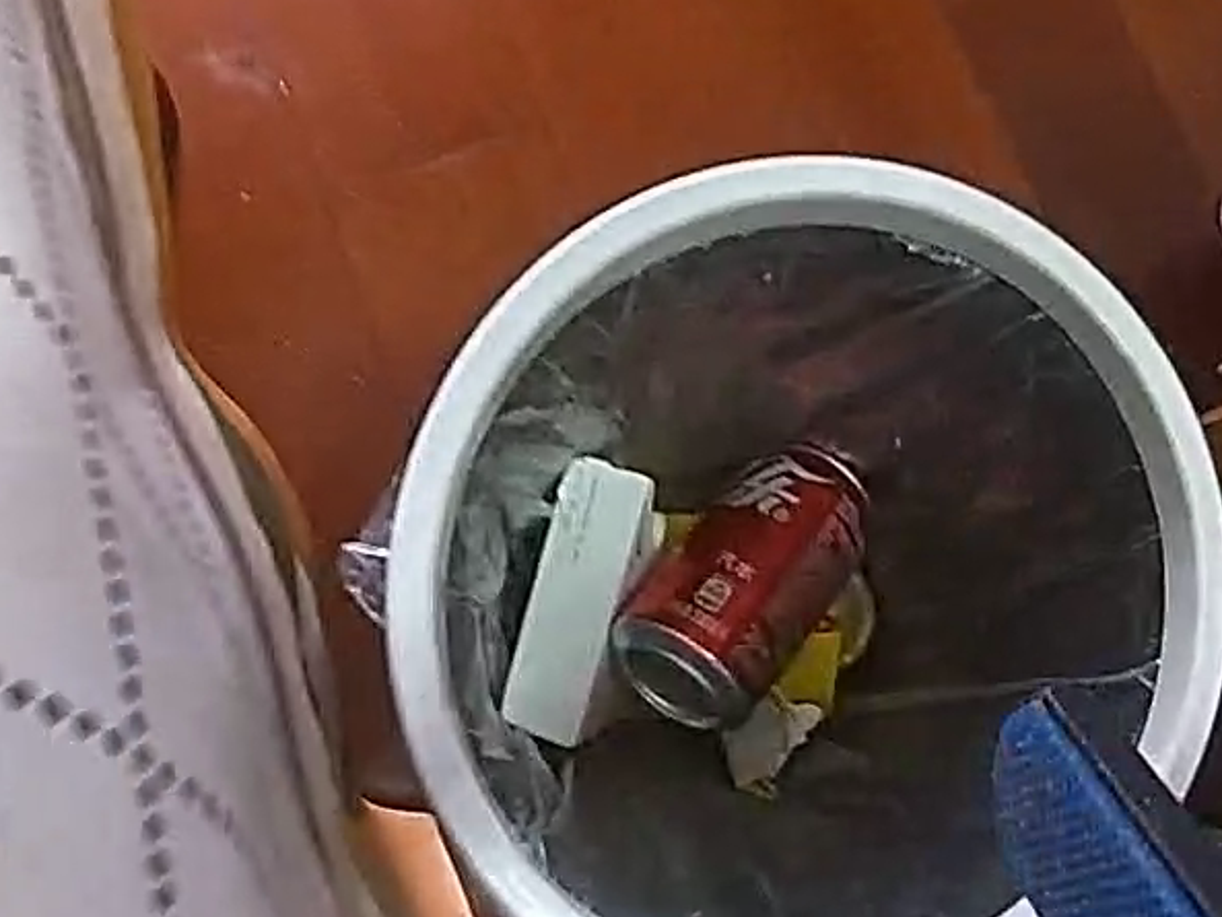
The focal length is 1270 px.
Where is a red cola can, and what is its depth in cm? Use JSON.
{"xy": [705, 627], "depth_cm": 45.7}
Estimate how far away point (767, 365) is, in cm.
45.1
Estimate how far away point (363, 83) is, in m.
0.662
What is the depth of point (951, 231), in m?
0.367
